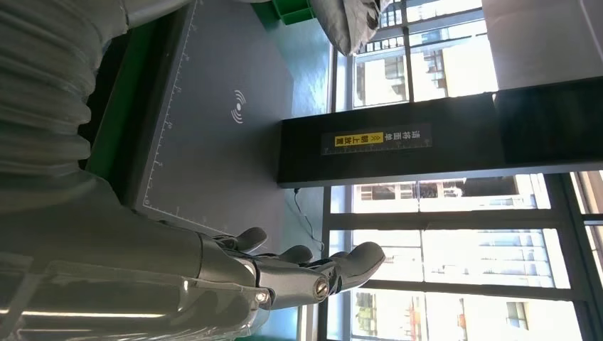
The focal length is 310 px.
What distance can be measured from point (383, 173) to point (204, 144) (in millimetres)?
308

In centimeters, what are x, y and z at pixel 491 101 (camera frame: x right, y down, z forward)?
(32.3, -12.4, 51.3)

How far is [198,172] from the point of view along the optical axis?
378mm

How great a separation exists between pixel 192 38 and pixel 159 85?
0.091 m

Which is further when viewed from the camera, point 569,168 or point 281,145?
point 281,145

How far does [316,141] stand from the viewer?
23.74 inches

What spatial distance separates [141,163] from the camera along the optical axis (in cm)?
29.9

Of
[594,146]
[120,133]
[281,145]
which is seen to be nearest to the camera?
[120,133]

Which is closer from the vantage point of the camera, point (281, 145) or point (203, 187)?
point (203, 187)

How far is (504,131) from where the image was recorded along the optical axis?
1.601 feet

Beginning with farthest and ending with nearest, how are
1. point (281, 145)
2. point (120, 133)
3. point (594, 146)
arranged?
1. point (281, 145)
2. point (594, 146)
3. point (120, 133)

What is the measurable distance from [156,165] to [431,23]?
398.7 cm

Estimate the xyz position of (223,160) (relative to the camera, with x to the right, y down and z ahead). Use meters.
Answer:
(-0.108, -0.019, 0.431)

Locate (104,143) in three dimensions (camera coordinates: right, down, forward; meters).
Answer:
(-0.186, -0.029, 0.289)

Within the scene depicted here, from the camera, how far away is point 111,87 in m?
0.303

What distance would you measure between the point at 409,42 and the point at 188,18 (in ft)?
12.613

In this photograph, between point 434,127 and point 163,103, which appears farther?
point 434,127

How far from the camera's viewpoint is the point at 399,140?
0.544 m

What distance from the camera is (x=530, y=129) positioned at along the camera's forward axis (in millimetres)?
476

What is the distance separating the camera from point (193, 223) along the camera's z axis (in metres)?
0.363

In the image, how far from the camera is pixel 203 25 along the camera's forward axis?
40.5 cm

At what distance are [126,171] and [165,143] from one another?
5.0cm

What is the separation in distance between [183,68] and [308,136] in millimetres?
299
